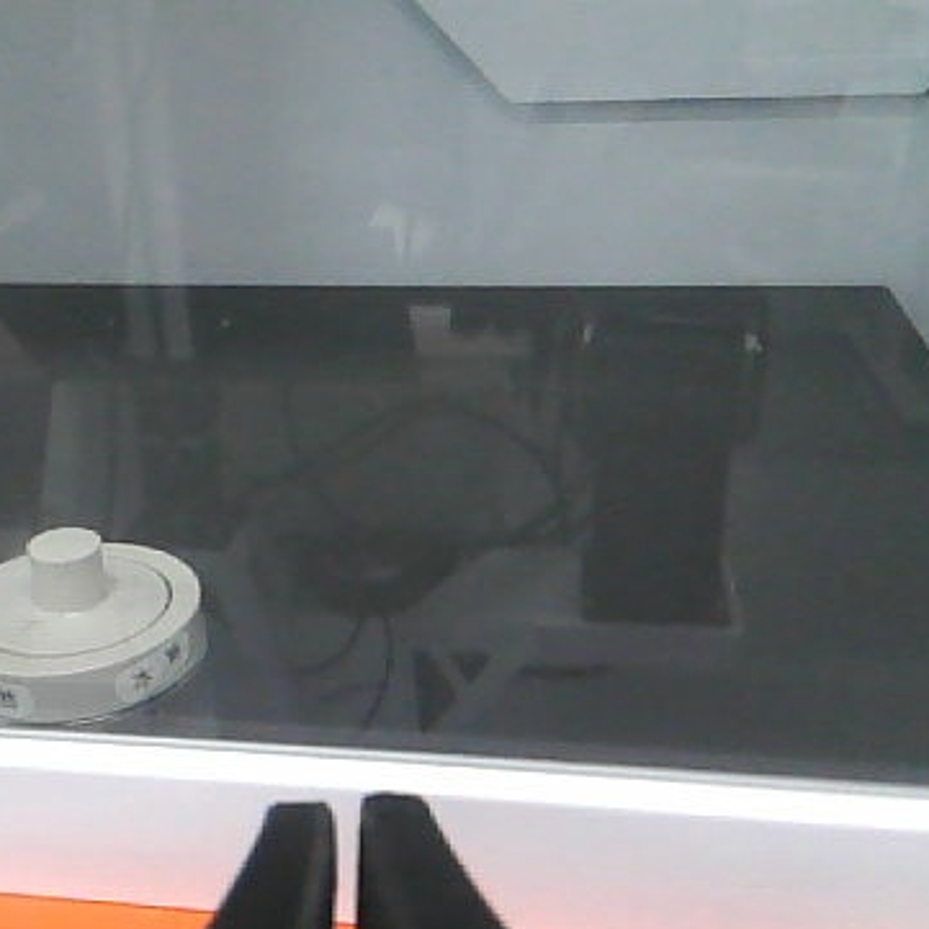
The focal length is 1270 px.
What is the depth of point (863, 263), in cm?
89.3
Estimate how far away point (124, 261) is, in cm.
96.7
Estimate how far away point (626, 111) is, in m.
0.80
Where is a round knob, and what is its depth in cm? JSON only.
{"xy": [68, 559], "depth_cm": 35.2}
